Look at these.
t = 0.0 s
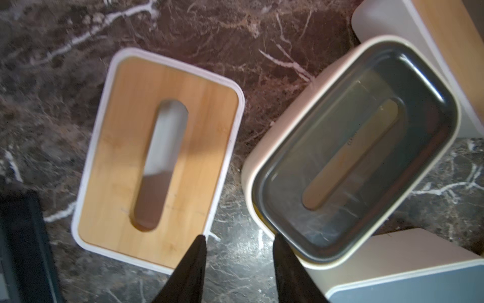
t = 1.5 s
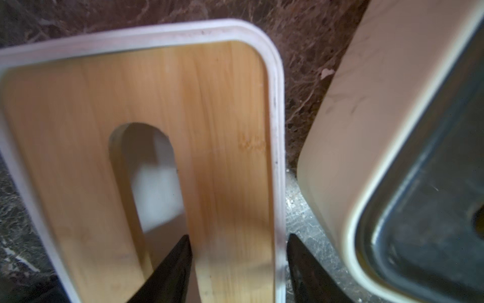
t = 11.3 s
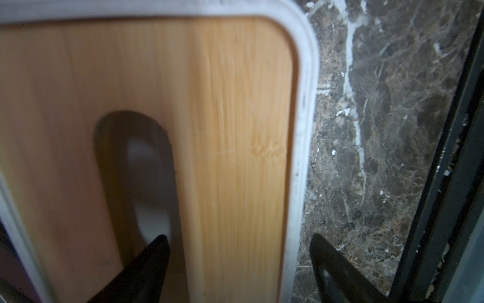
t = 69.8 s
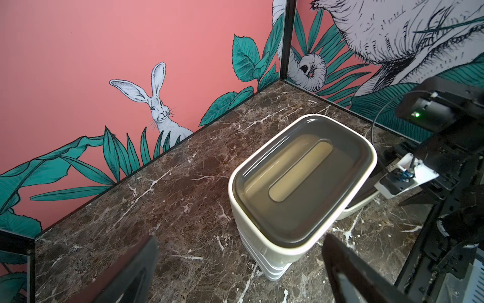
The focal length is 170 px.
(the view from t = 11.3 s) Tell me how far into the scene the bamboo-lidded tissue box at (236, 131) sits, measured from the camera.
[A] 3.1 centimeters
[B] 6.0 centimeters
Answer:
B
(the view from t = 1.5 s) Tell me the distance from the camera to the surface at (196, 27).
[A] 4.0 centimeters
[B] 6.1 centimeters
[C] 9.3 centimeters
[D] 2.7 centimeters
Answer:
B
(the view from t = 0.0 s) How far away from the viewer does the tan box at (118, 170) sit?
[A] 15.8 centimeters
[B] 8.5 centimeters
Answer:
A
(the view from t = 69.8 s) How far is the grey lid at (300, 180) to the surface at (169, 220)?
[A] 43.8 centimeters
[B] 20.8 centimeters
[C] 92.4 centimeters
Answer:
A
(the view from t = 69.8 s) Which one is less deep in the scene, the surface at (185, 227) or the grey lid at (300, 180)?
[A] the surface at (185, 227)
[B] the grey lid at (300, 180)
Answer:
B
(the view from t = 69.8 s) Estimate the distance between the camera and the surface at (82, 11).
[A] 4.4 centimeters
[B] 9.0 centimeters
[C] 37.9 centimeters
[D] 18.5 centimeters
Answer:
C
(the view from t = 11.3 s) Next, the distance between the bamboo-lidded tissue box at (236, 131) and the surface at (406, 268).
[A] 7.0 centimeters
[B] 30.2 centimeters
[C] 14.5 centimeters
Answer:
B
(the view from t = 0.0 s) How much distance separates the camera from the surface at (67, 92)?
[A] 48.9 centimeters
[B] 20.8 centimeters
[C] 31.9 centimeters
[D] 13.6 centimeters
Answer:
B
